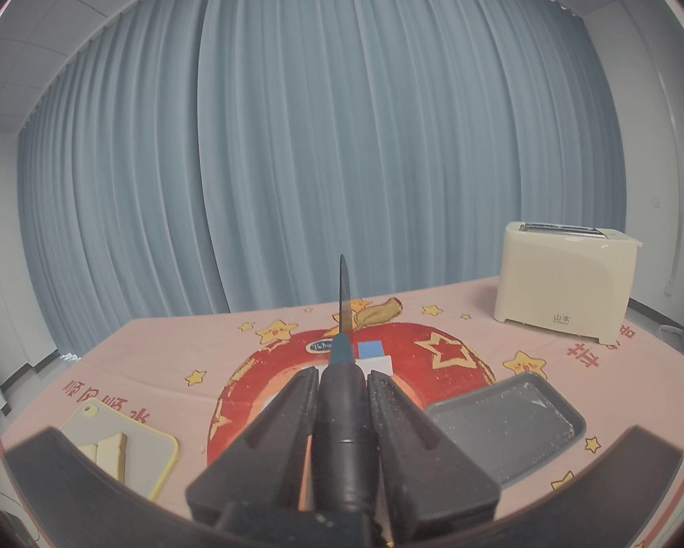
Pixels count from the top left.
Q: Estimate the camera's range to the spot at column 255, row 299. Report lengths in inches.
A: 40.1 in.
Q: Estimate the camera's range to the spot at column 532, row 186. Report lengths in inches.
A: 32.3 in.
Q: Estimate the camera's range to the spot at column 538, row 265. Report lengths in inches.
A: 9.7 in.
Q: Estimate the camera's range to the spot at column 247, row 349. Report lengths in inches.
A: 13.9 in.
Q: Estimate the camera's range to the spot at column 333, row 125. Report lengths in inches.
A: 30.3 in.
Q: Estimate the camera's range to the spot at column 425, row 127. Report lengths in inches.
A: 29.9 in.
